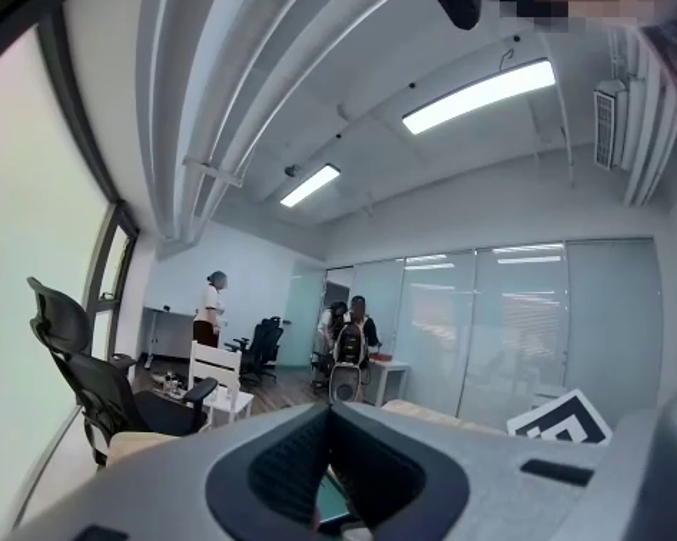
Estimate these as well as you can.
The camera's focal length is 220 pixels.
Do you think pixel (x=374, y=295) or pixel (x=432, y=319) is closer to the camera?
pixel (x=432, y=319)
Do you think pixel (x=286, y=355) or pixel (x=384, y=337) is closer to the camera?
pixel (x=384, y=337)
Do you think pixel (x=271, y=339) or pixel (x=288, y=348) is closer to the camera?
pixel (x=271, y=339)
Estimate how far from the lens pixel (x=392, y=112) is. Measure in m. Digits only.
2.12
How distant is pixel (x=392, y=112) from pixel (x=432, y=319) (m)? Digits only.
2.58
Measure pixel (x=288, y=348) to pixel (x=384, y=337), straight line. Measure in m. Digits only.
2.00
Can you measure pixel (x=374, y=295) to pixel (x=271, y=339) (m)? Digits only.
1.86
